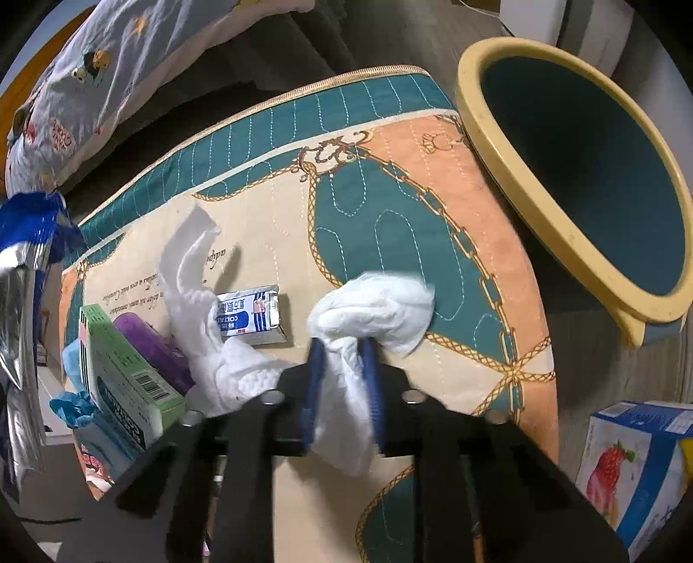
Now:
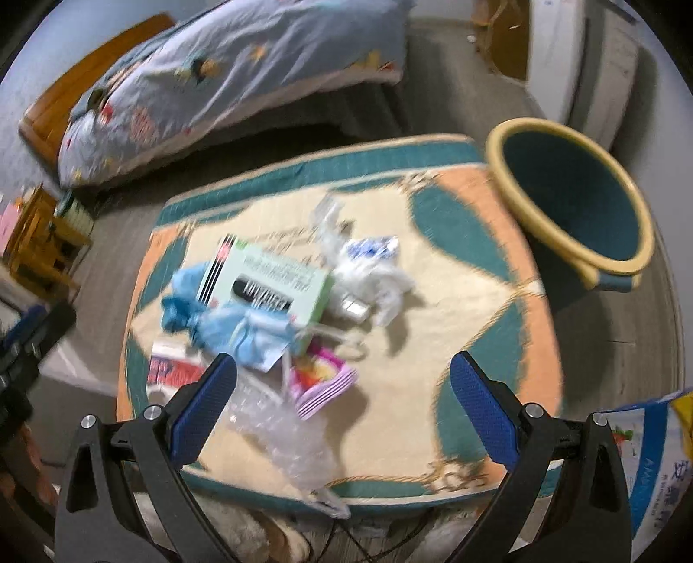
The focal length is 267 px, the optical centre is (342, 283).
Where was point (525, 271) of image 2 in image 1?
[529, 332]
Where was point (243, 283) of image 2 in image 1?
[103, 385]
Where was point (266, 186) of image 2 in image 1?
[137, 202]
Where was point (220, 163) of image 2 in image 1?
[148, 150]
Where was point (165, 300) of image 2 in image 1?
[55, 400]
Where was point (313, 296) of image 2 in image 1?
[157, 426]
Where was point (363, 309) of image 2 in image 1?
hidden
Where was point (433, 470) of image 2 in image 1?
out of view
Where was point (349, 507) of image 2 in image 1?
out of view
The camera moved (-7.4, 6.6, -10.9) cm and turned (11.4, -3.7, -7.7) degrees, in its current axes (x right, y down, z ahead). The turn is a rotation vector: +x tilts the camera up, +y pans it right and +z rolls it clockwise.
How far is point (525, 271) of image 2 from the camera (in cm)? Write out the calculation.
In image 1: (529, 332)
Lens distortion: too large to triangulate
Estimated depth ≈ 20.4 cm
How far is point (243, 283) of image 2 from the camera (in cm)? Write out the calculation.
In image 1: (103, 385)
Lens distortion: too large to triangulate
Estimated depth ≈ 21.9 cm
